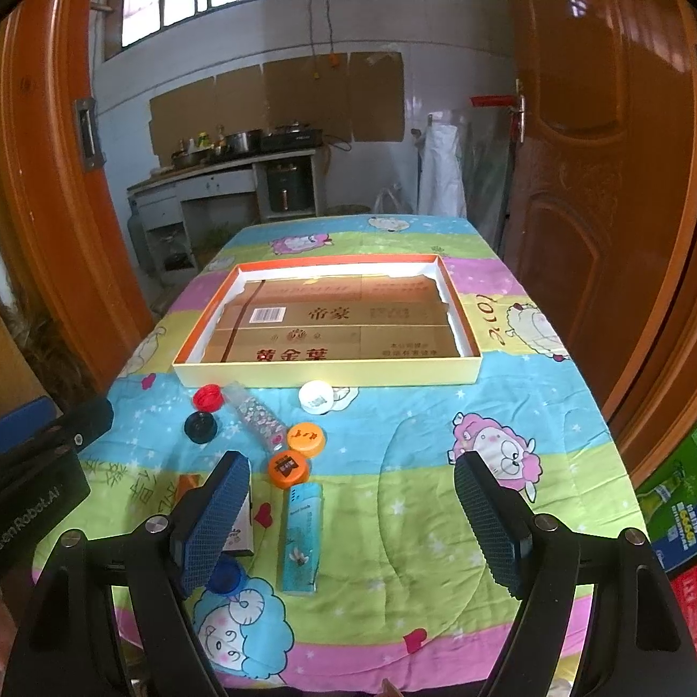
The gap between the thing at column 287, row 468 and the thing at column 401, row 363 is 7 centimetres.
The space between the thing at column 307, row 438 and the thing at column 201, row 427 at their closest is 7 centimetres.
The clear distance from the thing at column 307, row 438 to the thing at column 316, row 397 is 2 centimetres.
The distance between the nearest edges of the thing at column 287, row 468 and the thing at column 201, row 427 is 7 centimetres.
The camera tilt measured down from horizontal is 39 degrees.
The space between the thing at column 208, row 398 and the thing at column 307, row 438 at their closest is 8 centimetres.
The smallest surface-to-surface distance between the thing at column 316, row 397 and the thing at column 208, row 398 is 8 centimetres.
